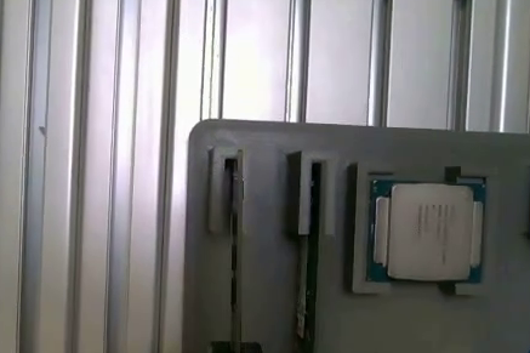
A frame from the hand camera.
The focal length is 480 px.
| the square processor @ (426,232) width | 0.050 m |
